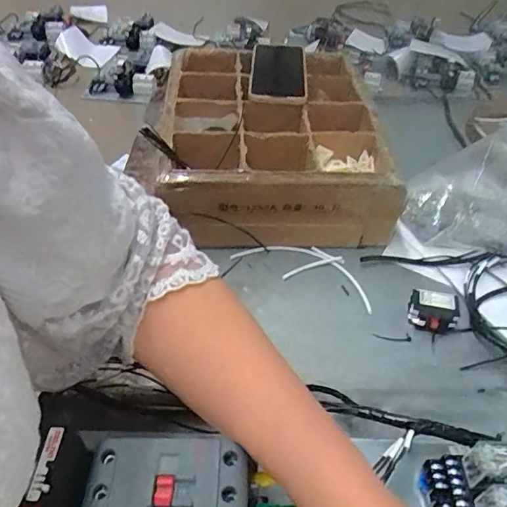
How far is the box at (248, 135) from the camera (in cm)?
65.7
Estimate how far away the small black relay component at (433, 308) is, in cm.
50.6
